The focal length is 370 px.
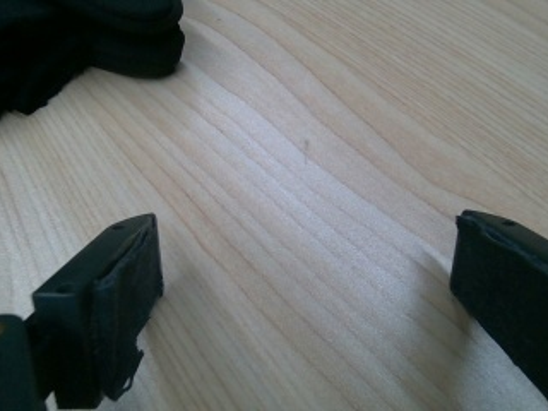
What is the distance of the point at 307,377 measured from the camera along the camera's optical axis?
9.3 centimetres

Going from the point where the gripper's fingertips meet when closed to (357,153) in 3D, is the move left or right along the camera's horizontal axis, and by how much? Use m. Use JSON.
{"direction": "right", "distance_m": 0.019}

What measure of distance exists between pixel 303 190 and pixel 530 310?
0.222 feet

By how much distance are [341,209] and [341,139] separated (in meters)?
0.027

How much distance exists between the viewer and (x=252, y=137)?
0.128 m

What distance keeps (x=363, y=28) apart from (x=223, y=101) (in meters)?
0.070

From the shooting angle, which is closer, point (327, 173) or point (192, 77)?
point (327, 173)

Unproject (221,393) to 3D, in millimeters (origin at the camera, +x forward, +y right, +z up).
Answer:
(91, -13, -46)

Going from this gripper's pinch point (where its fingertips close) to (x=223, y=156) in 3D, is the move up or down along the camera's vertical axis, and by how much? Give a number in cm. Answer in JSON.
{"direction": "up", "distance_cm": 2.3}

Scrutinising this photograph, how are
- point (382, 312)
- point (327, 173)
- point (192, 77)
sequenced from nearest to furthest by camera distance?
point (382, 312)
point (327, 173)
point (192, 77)

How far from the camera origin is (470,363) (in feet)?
0.311

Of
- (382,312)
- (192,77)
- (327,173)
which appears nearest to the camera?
(382,312)

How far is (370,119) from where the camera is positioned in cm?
13.3

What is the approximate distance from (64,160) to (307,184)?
81 millimetres

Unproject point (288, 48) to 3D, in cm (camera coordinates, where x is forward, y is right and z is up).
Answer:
(15.0, 0.6, 6.3)

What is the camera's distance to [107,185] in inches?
4.69

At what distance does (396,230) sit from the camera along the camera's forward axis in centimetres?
11.2

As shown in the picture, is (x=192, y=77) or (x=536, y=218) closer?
(x=536, y=218)

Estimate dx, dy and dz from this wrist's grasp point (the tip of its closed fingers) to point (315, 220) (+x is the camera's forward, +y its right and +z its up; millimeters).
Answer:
(1, 4, 2)

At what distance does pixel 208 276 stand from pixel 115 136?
0.203 ft

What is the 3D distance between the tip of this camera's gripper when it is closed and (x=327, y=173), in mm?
21

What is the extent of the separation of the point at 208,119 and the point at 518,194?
0.348 feet

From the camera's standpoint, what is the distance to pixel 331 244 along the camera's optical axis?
0.361 ft

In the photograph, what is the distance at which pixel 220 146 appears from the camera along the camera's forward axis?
0.415 ft

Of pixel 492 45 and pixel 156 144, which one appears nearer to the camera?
pixel 156 144

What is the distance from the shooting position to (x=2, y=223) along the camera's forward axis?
0.113m

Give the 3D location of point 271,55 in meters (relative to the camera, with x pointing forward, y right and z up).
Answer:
(0.148, -0.001, 0.060)
